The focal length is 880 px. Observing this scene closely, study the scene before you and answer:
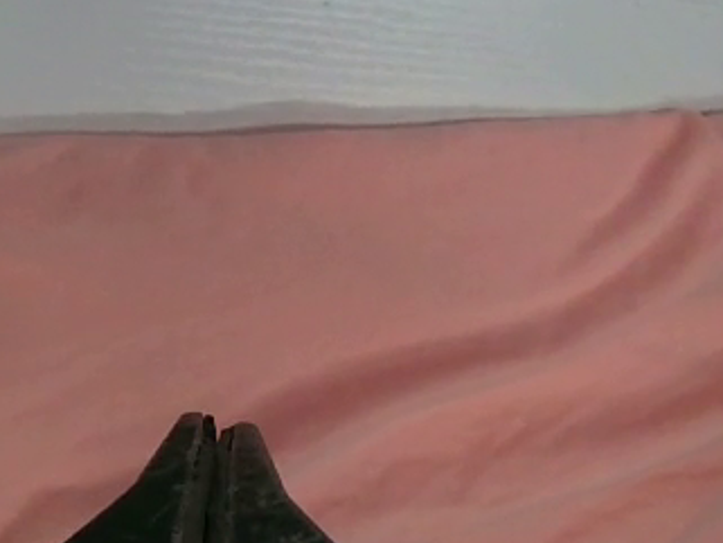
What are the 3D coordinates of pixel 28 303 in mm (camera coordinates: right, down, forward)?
(-82, 8, 208)

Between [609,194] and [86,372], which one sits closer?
[86,372]

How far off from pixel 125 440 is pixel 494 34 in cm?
14.9

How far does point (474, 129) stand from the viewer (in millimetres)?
251

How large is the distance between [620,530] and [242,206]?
0.212 metres

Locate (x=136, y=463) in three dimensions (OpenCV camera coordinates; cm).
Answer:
(-6.3, 5.4, 24.0)

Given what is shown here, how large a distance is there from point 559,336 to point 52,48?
175 mm

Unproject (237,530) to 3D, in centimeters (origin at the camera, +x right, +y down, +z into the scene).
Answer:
(-1.3, 2.7, 8.8)

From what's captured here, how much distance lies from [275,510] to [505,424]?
0.667ft

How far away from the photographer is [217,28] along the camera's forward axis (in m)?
0.212

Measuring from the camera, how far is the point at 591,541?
0.341 m

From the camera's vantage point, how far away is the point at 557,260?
27.8cm

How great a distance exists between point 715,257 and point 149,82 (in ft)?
0.647

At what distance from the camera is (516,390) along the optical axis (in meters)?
0.286

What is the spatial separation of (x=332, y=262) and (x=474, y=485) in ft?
0.328

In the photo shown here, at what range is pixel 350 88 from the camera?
0.764 feet

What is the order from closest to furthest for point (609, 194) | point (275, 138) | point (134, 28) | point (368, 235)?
point (134, 28) → point (275, 138) → point (368, 235) → point (609, 194)

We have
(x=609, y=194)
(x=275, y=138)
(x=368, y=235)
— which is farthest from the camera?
(x=609, y=194)

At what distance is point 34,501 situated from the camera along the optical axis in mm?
232

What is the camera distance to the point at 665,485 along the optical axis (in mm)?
344

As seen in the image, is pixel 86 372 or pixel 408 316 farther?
pixel 408 316

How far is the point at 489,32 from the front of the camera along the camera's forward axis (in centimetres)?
24.5

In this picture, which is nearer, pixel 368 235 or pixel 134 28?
pixel 134 28
